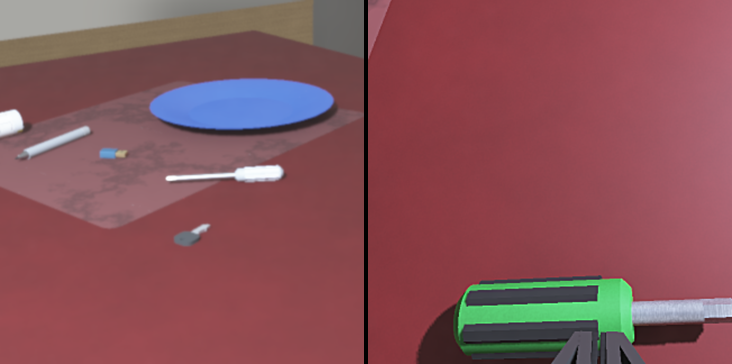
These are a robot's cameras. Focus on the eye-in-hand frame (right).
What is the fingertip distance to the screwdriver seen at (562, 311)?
Around 26 mm, I'd say.
